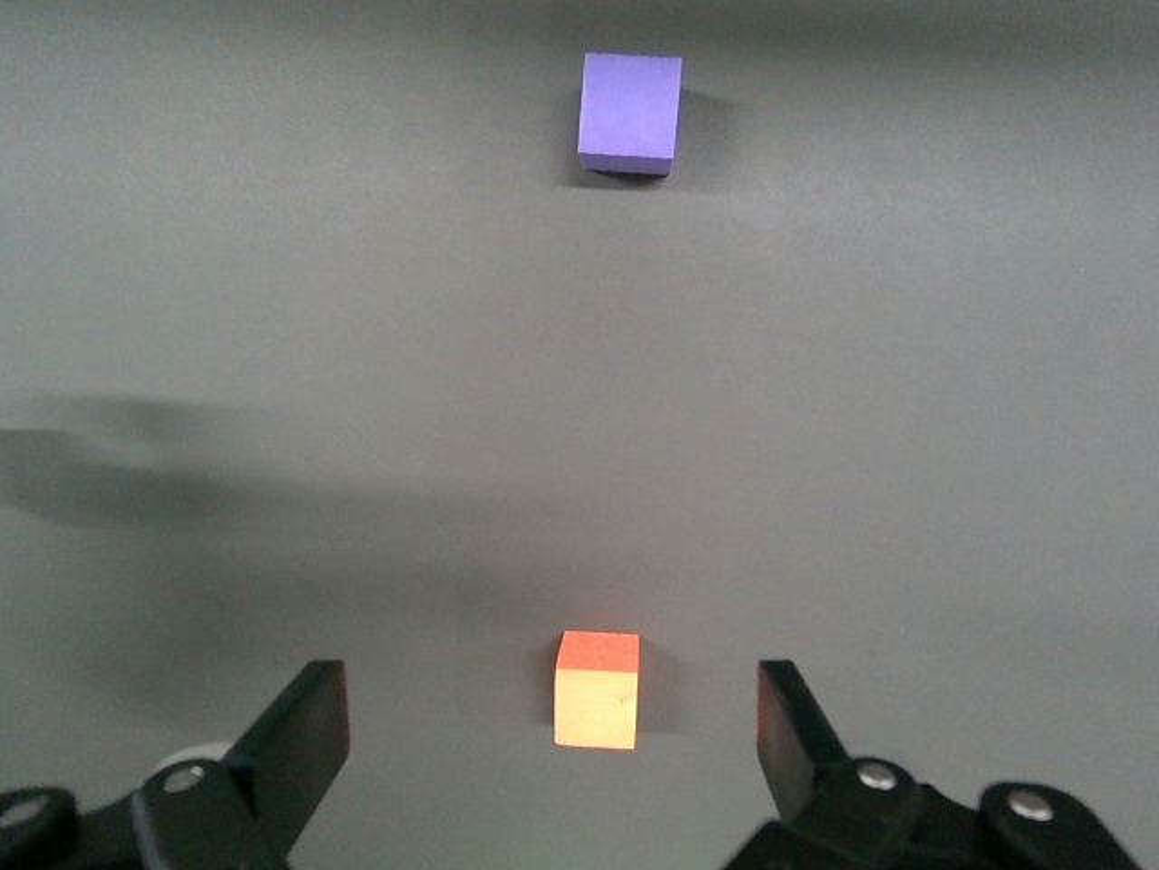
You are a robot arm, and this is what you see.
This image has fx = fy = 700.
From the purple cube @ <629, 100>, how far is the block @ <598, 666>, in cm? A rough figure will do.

39 cm.

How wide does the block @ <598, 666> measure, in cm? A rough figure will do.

6 cm.

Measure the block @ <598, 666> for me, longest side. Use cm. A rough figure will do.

8 cm.

